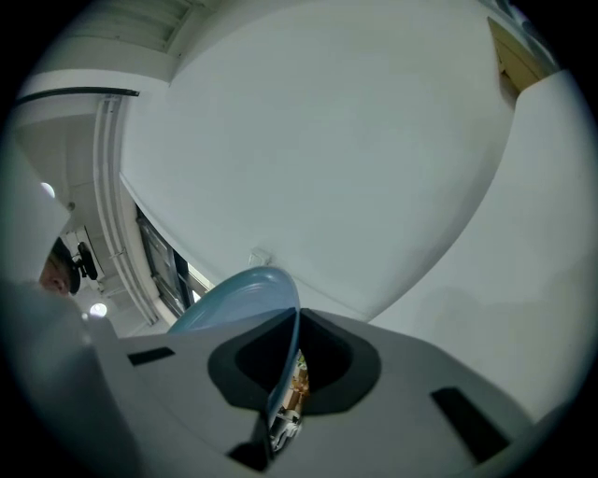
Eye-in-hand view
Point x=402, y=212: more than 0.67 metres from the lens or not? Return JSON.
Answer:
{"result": false}
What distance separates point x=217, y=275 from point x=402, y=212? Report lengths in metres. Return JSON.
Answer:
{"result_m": 0.963}
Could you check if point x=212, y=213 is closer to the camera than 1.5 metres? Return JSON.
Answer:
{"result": true}
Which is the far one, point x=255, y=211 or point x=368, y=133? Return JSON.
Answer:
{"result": "point x=255, y=211"}
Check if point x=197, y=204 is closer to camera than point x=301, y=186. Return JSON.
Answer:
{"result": false}
